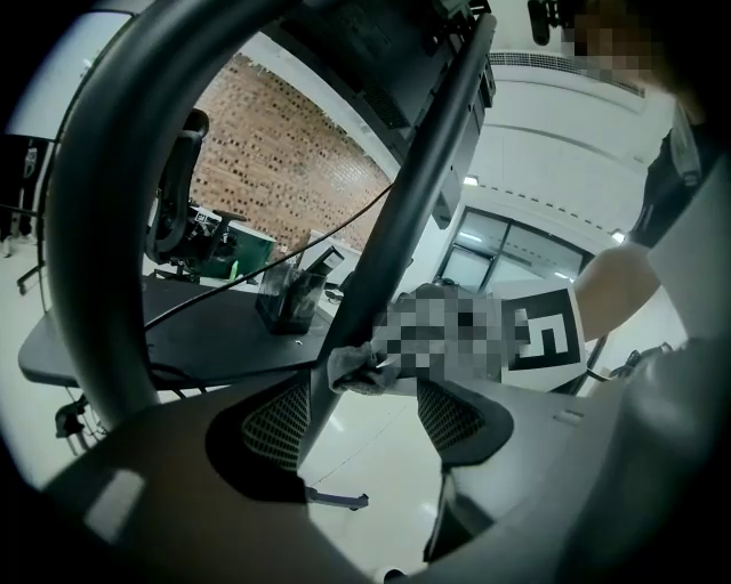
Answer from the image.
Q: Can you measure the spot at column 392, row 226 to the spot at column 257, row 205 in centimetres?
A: 244.7
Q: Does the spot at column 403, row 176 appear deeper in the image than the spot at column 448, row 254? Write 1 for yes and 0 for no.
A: 0
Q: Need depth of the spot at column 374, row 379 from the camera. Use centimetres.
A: 14.4
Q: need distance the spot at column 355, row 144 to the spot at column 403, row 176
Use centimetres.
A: 321.5
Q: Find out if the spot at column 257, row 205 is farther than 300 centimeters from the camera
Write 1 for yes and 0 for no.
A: 0
